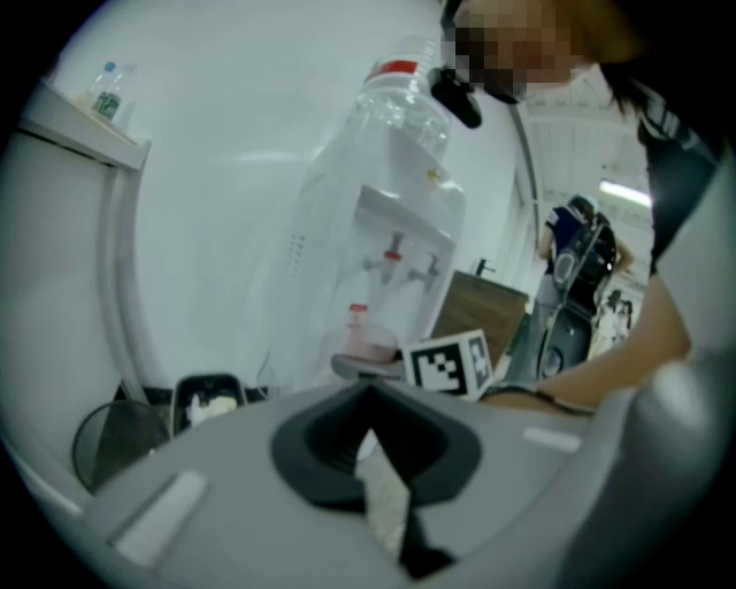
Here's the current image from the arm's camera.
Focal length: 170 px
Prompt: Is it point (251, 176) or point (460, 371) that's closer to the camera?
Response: point (460, 371)

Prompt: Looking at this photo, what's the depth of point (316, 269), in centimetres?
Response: about 20.4 centimeters

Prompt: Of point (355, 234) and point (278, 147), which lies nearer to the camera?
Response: point (355, 234)

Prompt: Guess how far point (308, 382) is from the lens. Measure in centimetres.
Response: about 23.0 centimeters

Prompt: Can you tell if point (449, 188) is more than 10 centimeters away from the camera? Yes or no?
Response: yes

